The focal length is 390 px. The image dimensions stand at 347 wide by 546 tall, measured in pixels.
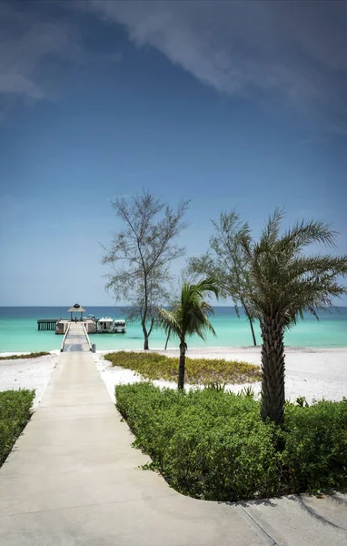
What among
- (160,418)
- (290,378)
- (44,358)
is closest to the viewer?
(160,418)

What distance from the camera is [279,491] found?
224 inches

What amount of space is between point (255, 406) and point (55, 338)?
50.2m

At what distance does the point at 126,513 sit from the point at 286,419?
4.03 metres

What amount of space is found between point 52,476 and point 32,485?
1.28 feet

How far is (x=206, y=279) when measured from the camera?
44.7ft

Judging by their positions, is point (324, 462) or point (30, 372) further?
point (30, 372)

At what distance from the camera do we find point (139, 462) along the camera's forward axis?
21.9ft

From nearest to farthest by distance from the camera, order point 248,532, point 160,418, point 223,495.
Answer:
point 248,532, point 223,495, point 160,418

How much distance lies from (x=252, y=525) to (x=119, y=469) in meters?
2.56

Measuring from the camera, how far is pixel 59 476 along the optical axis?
238 inches

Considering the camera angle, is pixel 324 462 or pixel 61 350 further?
pixel 61 350

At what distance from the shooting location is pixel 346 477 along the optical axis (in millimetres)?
5973

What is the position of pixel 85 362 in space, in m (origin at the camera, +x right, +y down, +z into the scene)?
(-4.79, 4.89, 21.56)

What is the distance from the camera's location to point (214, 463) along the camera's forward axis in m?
5.52

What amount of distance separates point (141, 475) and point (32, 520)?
1.88m

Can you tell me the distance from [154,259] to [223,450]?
26.5m

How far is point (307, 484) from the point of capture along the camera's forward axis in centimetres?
578

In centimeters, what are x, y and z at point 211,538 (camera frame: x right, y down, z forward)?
(41, 287, 427)

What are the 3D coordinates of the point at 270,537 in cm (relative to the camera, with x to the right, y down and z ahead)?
(106, 289, 432)

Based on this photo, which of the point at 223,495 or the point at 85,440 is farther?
the point at 85,440

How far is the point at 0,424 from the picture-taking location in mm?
6965

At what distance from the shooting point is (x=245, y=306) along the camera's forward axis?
27.1 metres
